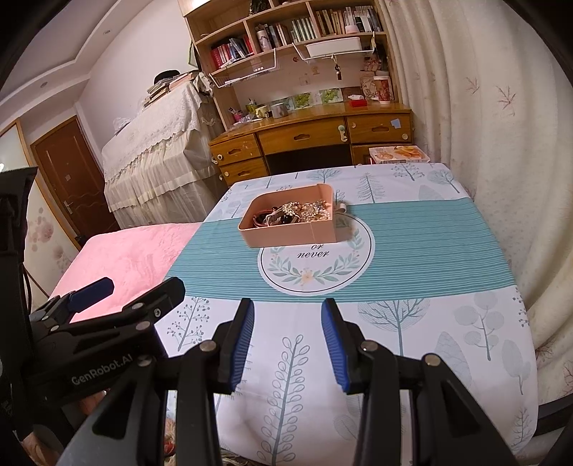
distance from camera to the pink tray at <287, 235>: 38.0 cm
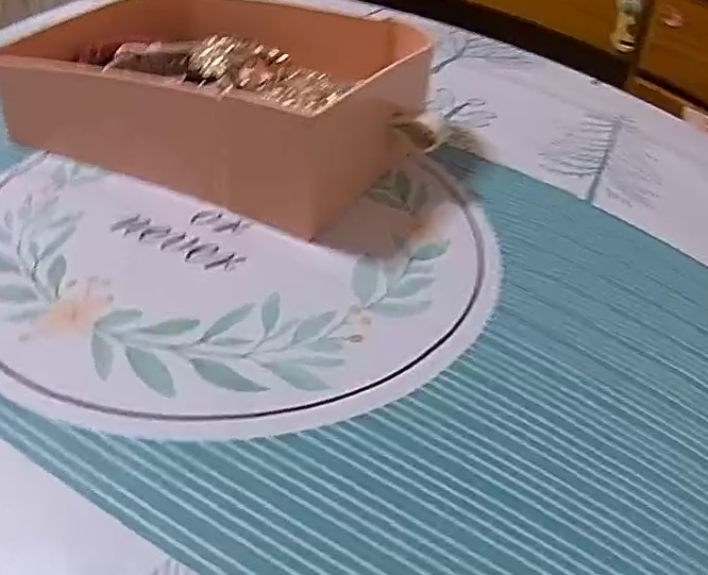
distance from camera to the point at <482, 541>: 14.5 cm
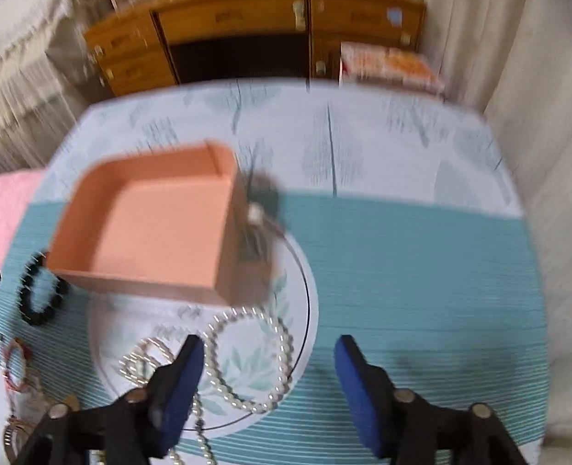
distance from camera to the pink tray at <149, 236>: 24.2 cm
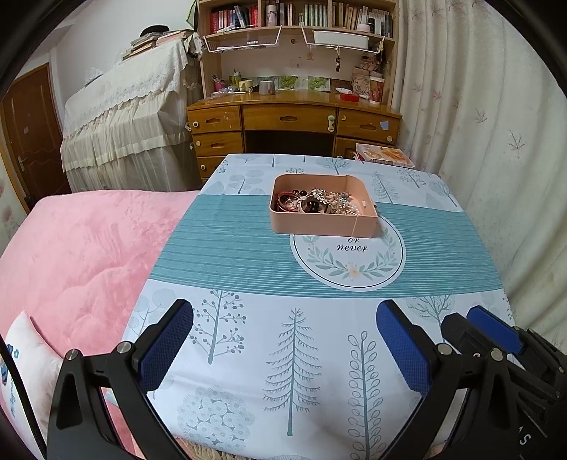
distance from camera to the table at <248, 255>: 34.1 cm
